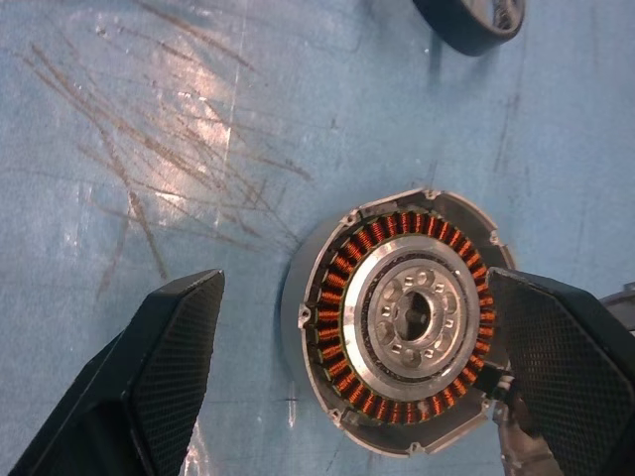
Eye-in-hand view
depth at the motor housing at <401, 317> (cm) = 15
direct distance the spot at <286, 134>–the motor housing at <401, 317> (cm) = 9
the spot at <351, 98> distance from viewpoint (cm) = 18
nearer to lens (the spot at <235, 208> / the spot at <615, 172>) = spot at <235, 208>
sensor-to-spot at <183, 16> distance (cm) = 15
viewer distance to the spot at <286, 134> (cm) = 16
distance from camera to the spot at <417, 399> (cm) = 14
